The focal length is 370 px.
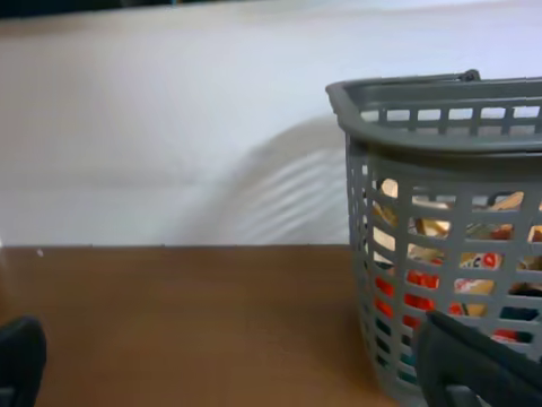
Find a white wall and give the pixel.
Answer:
(158,135)

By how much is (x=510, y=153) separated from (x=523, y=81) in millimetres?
322

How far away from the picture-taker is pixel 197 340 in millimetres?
444

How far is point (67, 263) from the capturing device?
0.609 meters

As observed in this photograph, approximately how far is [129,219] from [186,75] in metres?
0.275

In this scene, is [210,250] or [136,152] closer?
[136,152]

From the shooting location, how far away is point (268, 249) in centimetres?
63.8

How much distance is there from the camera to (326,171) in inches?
23.54

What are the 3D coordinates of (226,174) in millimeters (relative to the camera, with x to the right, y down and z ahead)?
(-75, -47, 603)

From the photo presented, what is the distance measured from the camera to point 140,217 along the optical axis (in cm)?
63.8

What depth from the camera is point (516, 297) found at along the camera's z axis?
26.5 cm

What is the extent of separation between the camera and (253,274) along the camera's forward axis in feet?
1.875

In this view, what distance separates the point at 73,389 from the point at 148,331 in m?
0.105

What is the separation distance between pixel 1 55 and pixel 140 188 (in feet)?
0.965

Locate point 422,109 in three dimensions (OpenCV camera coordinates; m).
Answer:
(0.187, -0.117, 0.473)

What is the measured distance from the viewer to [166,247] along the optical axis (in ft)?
2.148

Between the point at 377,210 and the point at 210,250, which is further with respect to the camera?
the point at 210,250

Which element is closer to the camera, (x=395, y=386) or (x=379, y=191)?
(x=379, y=191)
